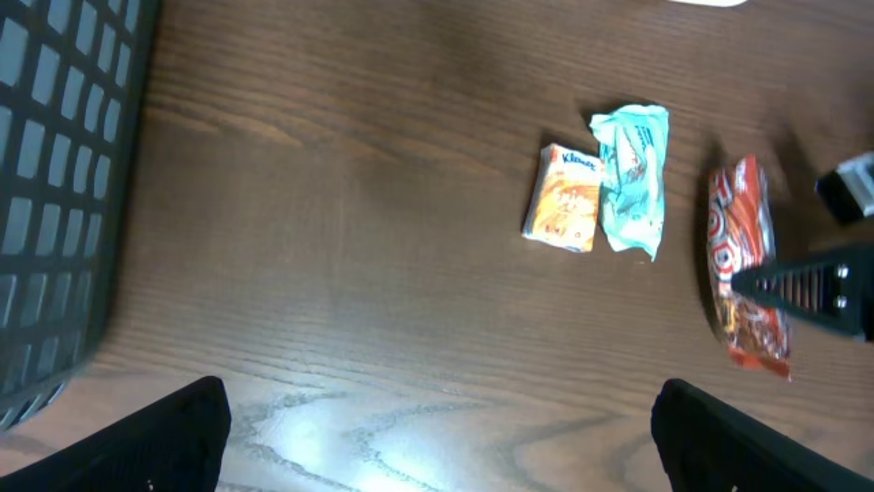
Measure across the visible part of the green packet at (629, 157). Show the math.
Real size ~ 11.0 cm
Edge pixels: (629, 105), (629, 248)
Size in pixels = 248 - 105 = 143 px
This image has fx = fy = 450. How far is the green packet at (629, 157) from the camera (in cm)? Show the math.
Distance from the camera = focal length * real size / size in pixels = 450 * 11.0 / 143 = 34.6 cm
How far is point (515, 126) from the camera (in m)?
0.36
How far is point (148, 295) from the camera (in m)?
0.32
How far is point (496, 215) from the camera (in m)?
0.36
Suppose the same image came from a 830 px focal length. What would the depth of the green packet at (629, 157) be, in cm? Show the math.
Distance from the camera = focal length * real size / size in pixels = 830 * 11.0 / 143 = 63.8 cm
